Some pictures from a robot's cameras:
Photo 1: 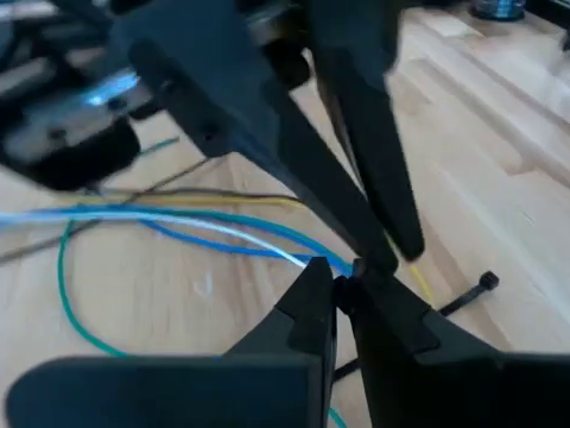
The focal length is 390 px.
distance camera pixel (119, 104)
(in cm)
11.7 centimetres
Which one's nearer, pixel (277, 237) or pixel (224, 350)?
pixel (224, 350)
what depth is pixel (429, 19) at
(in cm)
44.8 centimetres
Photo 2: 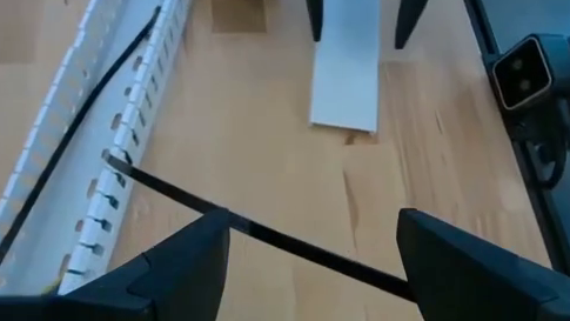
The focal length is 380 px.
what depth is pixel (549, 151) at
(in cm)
28.8 centimetres
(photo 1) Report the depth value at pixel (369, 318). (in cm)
7.8 centimetres
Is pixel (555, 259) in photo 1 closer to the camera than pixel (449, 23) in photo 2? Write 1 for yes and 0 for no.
1
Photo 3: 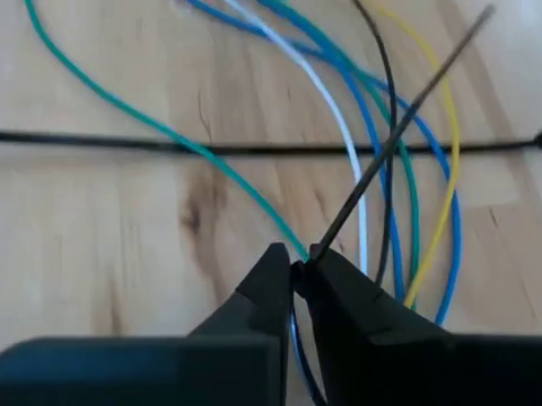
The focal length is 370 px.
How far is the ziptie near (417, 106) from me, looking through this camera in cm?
15.0 centimetres
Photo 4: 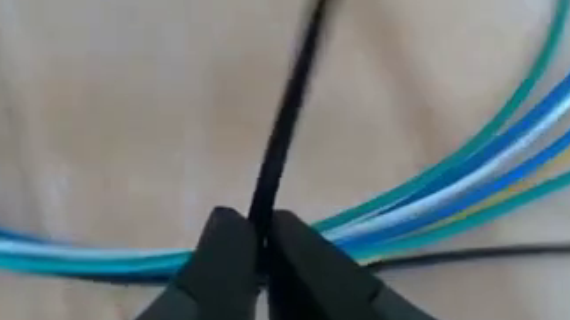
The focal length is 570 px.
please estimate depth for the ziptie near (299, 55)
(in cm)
15.3 centimetres
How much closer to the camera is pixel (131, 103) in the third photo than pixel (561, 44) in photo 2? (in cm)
14.0 centimetres
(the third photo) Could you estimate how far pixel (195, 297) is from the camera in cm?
11.5 centimetres
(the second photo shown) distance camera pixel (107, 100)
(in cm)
26.9 centimetres
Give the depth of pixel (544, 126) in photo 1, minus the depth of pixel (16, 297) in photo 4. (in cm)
15.0 centimetres
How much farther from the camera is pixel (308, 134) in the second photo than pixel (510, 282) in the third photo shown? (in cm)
15.6 centimetres
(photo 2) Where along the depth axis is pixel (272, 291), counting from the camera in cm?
23.9 centimetres
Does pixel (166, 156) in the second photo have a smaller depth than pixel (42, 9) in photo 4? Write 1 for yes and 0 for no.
0
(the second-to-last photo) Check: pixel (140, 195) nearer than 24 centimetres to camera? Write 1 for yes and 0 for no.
1
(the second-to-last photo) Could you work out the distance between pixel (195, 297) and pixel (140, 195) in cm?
4.0 centimetres
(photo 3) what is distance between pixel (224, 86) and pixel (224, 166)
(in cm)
3.8 centimetres
